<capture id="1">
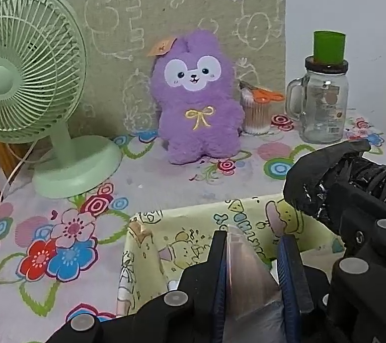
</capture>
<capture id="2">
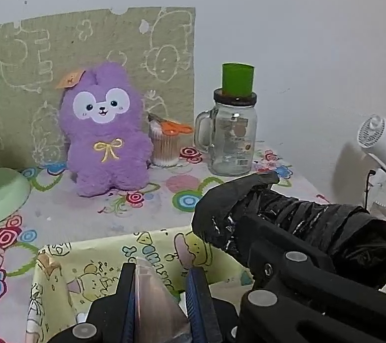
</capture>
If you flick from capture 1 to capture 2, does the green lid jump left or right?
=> left
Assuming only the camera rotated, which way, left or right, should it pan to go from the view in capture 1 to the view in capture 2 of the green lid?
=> right
